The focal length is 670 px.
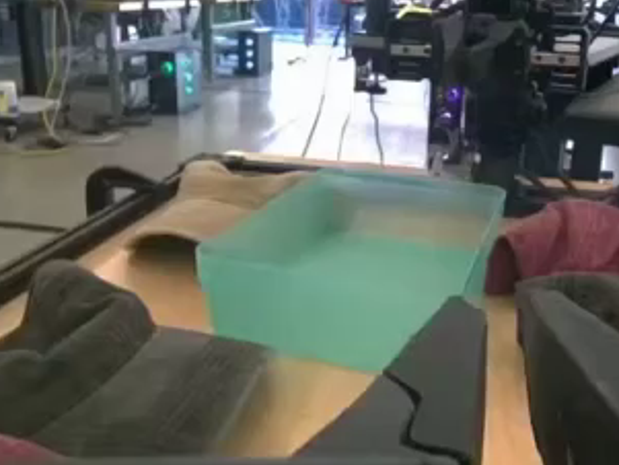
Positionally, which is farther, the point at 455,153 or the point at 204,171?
the point at 455,153

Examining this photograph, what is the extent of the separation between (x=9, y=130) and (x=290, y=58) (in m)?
1.97

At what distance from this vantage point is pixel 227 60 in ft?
17.66

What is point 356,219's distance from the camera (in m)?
0.68

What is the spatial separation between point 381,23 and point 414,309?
0.92 metres

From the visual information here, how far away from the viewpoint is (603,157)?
109.1 cm

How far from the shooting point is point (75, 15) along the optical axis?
4640 mm

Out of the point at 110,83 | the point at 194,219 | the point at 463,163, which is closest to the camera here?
the point at 194,219

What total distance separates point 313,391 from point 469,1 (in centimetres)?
36.4

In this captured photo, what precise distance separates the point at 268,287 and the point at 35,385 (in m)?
0.14

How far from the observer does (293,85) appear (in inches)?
208.93

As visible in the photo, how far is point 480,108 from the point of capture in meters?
0.71

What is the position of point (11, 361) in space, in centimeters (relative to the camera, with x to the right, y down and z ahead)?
(-15.0, 6.5, 38.1)

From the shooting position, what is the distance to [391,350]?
435 millimetres

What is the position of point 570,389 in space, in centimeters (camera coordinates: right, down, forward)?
(3.1, 1.9, 7.6)

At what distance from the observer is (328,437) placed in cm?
6.4

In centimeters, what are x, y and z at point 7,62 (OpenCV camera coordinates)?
(-193.5, -112.0, 471.6)

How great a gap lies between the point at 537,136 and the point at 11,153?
392.7 cm

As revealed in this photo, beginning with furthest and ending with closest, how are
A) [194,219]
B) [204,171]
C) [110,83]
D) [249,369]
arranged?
1. [110,83]
2. [204,171]
3. [194,219]
4. [249,369]

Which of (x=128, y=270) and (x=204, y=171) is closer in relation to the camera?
(x=128, y=270)

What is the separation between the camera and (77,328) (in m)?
0.43

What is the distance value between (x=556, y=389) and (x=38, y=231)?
10.206 feet
